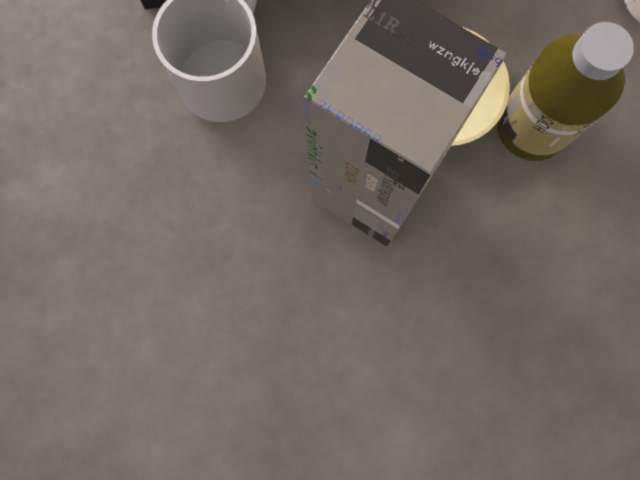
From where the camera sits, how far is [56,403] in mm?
456

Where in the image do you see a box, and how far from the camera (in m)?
(391, 111), 0.285 m

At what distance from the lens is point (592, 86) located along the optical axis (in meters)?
0.379

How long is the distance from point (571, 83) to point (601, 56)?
2.5cm

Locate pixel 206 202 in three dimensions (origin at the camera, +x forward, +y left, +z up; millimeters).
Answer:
(481, 87, 29)

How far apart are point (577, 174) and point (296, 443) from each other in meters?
0.292

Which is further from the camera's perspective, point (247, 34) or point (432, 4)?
point (432, 4)

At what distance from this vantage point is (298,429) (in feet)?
1.482

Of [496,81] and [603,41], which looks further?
[496,81]

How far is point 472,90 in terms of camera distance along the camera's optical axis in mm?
286

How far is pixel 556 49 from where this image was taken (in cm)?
39.3

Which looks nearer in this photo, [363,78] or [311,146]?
[363,78]

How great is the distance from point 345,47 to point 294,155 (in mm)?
201

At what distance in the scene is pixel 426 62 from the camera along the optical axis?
28.9 cm

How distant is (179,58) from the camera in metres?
0.483

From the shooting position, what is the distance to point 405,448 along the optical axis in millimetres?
449

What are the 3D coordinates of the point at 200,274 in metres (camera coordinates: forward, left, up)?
(0.472, 0.089, -0.026)

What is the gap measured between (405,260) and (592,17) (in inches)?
9.86
